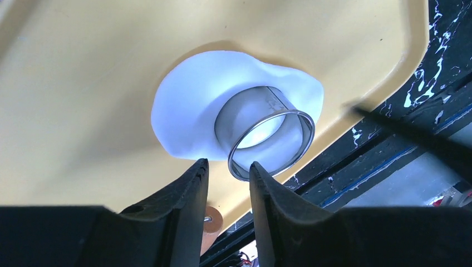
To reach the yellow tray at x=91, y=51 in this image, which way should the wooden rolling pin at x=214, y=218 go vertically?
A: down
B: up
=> B
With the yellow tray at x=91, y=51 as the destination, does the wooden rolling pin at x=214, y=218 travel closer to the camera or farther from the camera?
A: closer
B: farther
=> A
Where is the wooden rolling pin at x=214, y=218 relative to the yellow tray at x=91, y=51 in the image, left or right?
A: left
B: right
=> B
